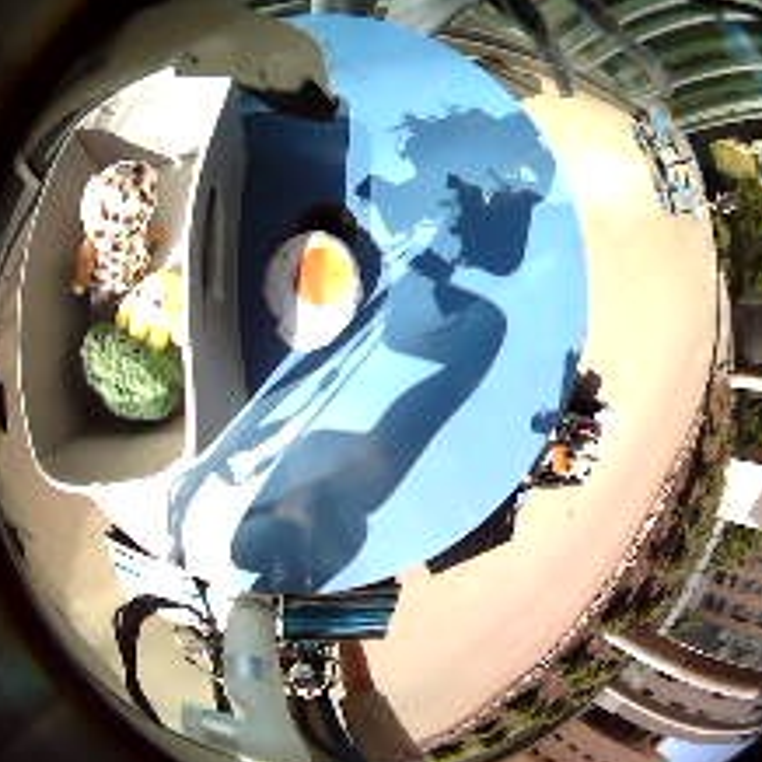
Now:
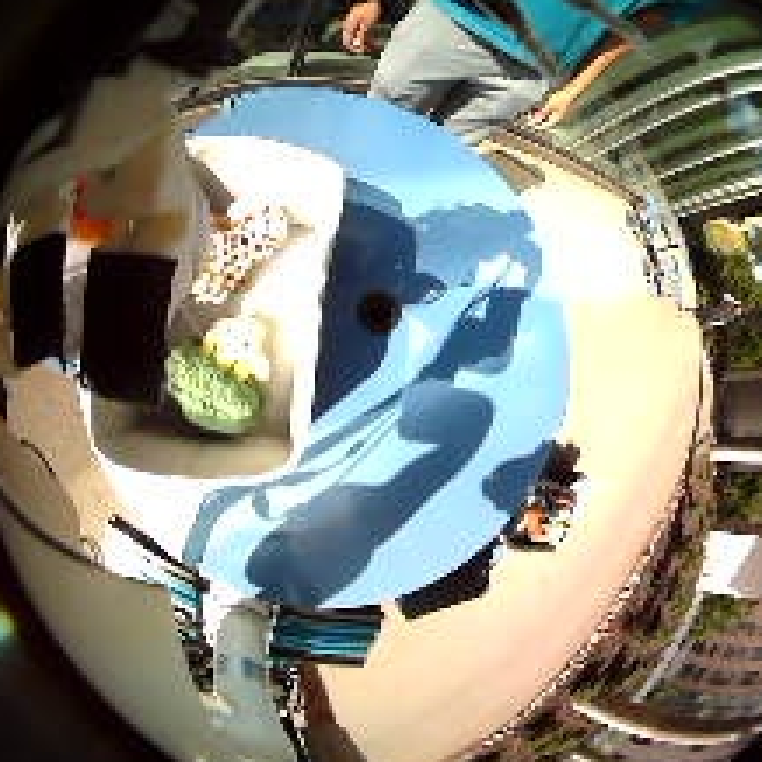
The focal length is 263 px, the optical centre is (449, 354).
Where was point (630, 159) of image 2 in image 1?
[627, 71]
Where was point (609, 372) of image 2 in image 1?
[627, 294]
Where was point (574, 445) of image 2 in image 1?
[595, 372]
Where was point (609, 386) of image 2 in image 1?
[628, 308]
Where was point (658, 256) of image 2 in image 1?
[669, 171]
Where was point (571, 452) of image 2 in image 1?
[592, 380]
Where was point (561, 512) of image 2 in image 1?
[585, 444]
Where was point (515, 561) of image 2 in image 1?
[542, 498]
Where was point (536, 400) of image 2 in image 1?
[552, 322]
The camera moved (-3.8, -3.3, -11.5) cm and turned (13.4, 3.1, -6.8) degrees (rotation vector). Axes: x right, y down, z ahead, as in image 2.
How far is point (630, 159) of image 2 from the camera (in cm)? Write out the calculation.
Match in image 1: (627, 71)
Lens distortion: too large to triangulate
Depth: about 284.9 cm
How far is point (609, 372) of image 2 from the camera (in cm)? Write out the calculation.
Match in image 1: (627, 294)
Lens distortion: too large to triangulate
Depth: about 240.8 cm
